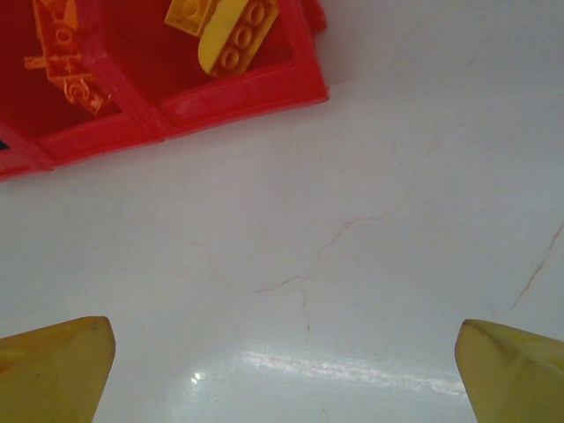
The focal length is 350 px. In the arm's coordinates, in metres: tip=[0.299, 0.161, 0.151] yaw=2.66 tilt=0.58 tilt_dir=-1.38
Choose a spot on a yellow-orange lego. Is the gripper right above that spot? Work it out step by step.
Yellow-orange lego: pixel (235, 31)
Spot straight below the gripper: (364, 260)
Error right in the picture ≈ -0.076 m
Error up in the picture ≈ 0.143 m
Picture right, in the arm's axes = (cos(yaw), sin(yaw)) = (cos(2.66), sin(2.66)) = (-0.886, 0.463)
Picture up, in the arm's axes = (-sin(yaw), cos(yaw)) = (-0.463, -0.886)
Move = error right × picture right + error up × picture up = -0.076 × (-0.886, 0.463) + 0.143 × (-0.463, -0.886) = (0.001, -0.162) m
New position = tip + move = (0.299, 0.161) + (0.001, -0.162) = (0.300, -0.001) m
Distance to move = √(0.001² + (-0.162)²) = 0.162 m
Lined up (within 0.02 m)? 0.162 ≥ 0.02, so no
